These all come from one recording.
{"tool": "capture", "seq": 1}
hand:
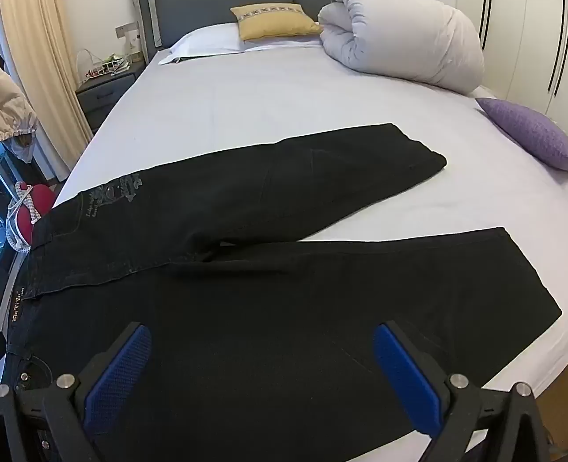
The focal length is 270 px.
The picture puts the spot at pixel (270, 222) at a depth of 0.329 meters.
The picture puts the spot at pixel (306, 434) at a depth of 0.171 meters.
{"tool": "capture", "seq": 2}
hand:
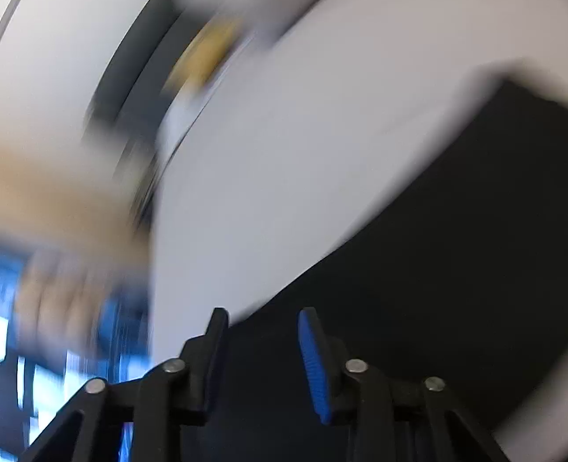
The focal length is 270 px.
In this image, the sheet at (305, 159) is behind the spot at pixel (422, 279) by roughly 0.176 meters.
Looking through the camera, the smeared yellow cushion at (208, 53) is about 1.070 meters away.
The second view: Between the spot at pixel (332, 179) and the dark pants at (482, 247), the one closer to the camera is the dark pants at (482, 247).
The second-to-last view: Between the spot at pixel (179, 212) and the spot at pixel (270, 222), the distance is 0.110 meters.
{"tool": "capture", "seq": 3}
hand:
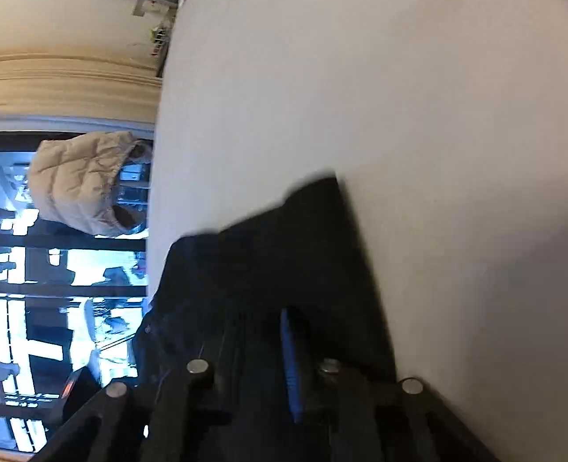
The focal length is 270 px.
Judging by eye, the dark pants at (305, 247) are 0.124 meters from the camera.
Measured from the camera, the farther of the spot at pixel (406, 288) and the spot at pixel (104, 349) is the spot at pixel (104, 349).
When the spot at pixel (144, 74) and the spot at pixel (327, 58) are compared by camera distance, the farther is the spot at pixel (144, 74).
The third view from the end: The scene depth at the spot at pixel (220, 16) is 1.270 meters.
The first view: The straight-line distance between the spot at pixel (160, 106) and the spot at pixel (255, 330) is 0.654 meters.
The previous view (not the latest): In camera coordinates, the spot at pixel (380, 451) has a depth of 0.048 meters.
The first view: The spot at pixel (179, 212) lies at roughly 0.281 meters from the camera.
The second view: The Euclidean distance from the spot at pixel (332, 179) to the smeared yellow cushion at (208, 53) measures 1.189 meters.
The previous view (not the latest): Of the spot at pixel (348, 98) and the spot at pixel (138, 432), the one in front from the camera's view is the spot at pixel (138, 432).
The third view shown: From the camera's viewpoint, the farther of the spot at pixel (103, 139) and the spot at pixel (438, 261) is the spot at pixel (103, 139).
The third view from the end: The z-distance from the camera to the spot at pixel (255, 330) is 0.229 meters.
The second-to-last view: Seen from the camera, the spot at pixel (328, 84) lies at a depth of 0.383 meters.
